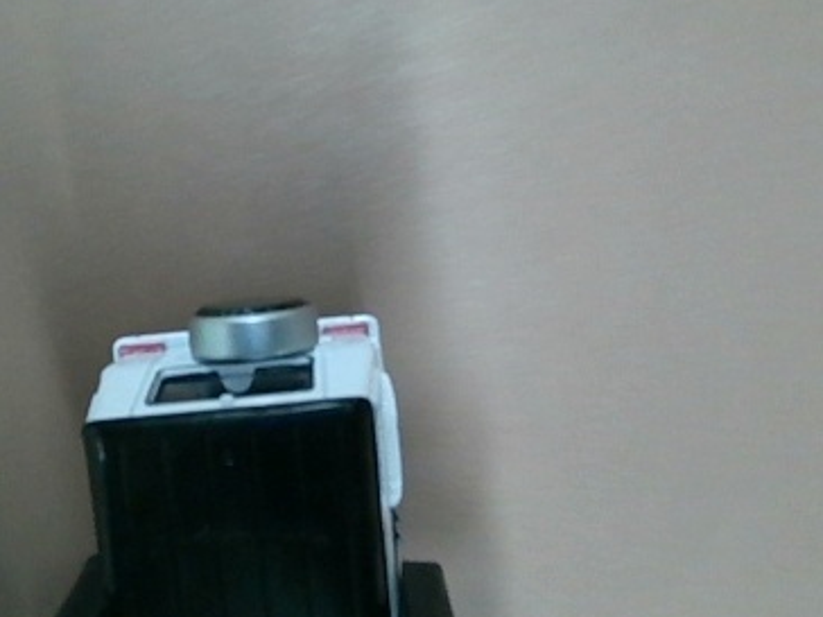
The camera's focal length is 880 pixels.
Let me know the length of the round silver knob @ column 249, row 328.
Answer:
0.020 meters
